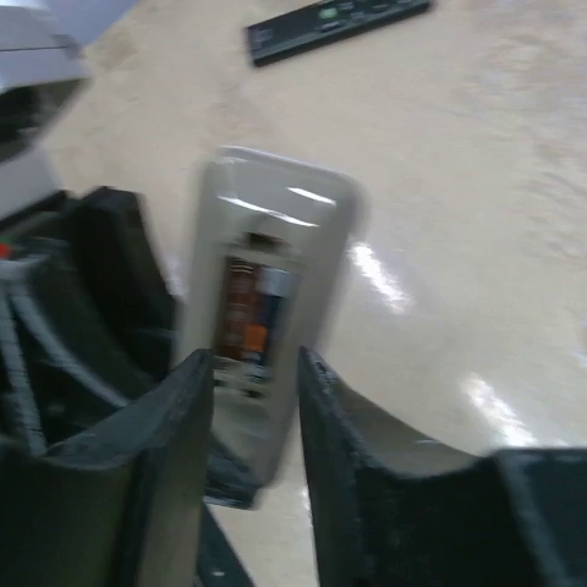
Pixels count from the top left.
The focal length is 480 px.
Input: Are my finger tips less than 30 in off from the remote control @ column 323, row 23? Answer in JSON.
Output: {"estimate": true}
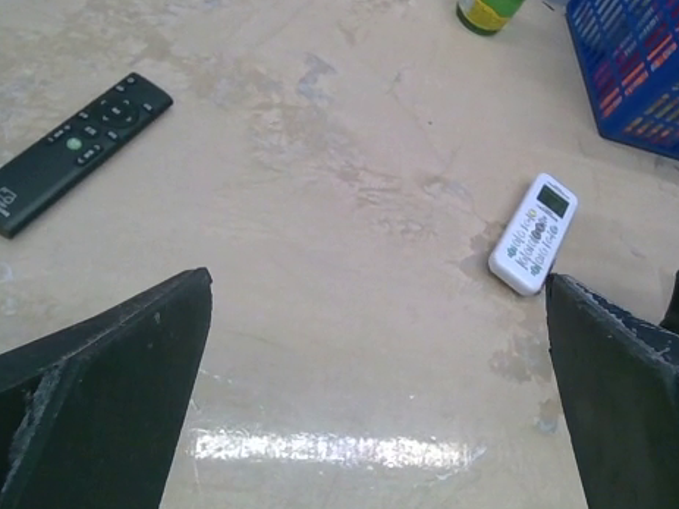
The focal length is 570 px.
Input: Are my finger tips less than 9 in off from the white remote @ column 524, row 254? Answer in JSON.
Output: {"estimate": false}
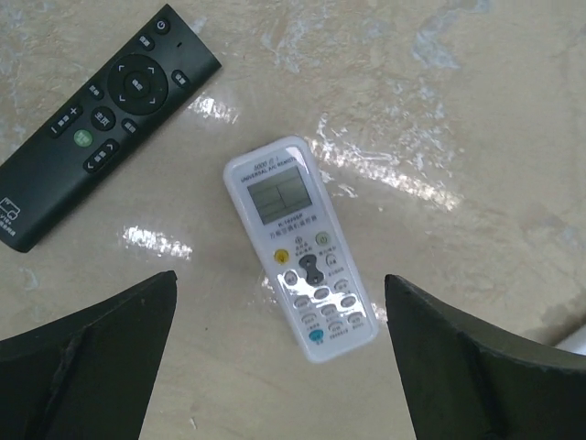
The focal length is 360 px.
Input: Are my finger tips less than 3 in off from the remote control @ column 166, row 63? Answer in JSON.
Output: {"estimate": false}
